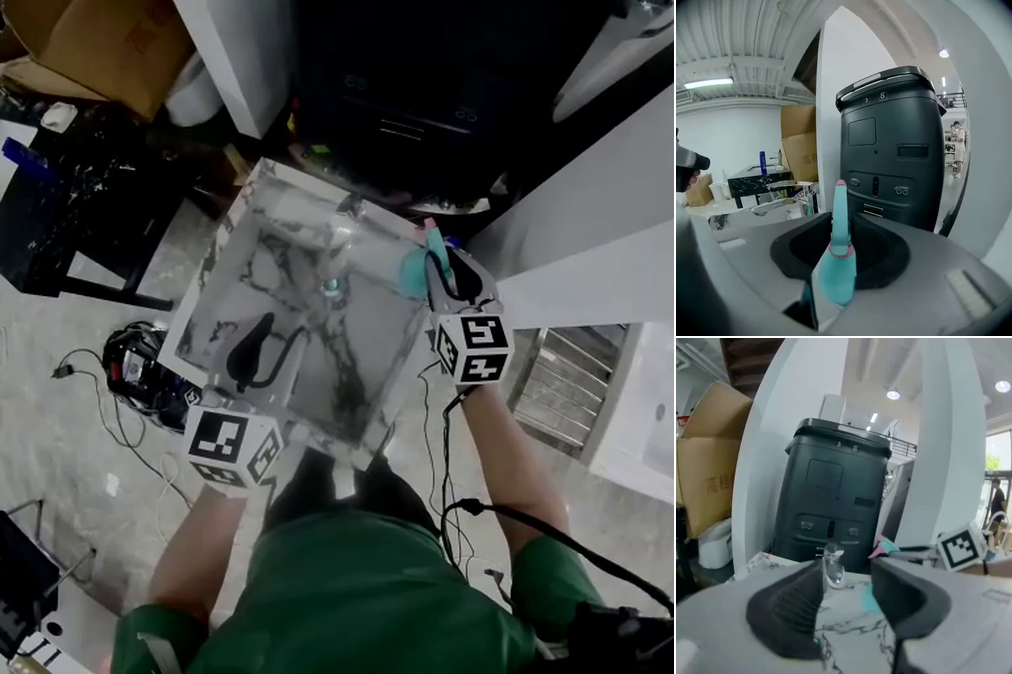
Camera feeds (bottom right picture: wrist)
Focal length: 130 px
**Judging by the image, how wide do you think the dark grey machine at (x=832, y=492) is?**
~508 mm

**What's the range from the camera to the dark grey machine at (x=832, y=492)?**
~602 mm

